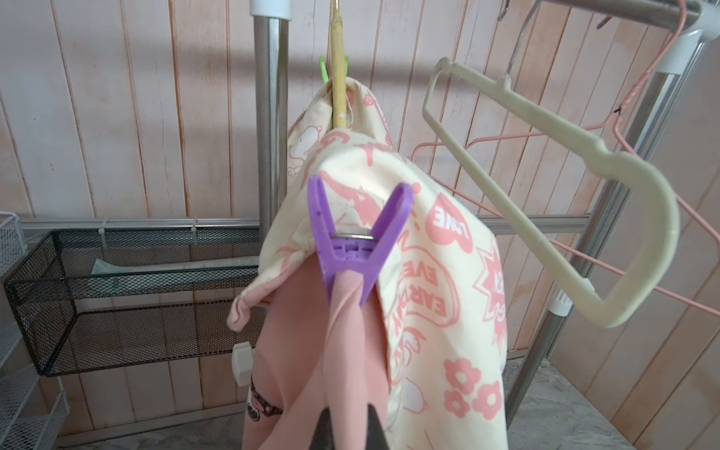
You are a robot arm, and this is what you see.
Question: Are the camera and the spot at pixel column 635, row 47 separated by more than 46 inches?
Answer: No.

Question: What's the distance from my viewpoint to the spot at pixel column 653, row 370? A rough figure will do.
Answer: 29 inches.

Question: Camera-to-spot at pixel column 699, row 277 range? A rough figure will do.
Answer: 26 inches.

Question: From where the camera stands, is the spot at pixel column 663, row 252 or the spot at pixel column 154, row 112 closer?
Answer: The spot at pixel column 663, row 252.

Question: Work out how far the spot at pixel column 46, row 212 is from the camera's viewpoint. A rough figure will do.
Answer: 17 inches.

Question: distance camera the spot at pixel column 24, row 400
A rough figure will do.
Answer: 15 inches.

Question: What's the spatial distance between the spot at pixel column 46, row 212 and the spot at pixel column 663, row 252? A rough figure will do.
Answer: 25 inches.

